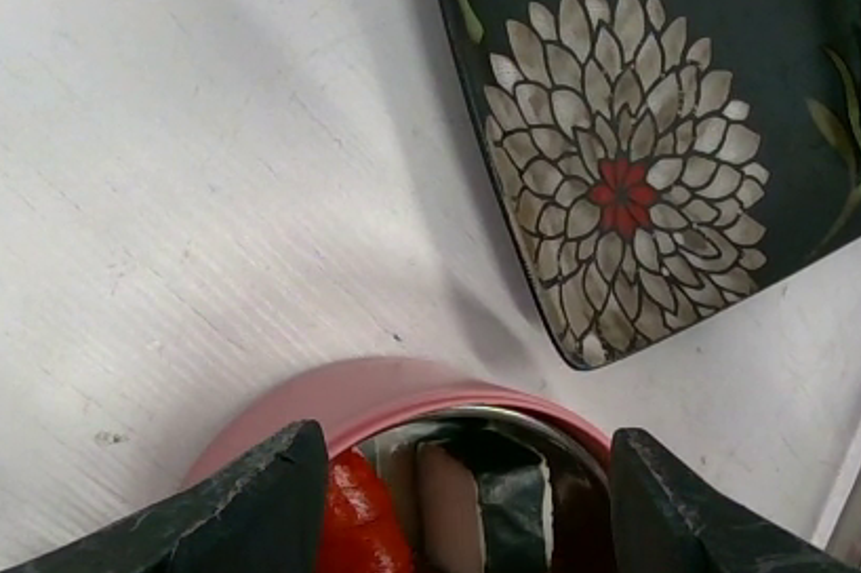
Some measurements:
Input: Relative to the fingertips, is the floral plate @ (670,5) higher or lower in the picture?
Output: higher
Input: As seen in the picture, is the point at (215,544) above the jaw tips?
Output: no
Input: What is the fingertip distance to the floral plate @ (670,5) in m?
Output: ~0.214 m
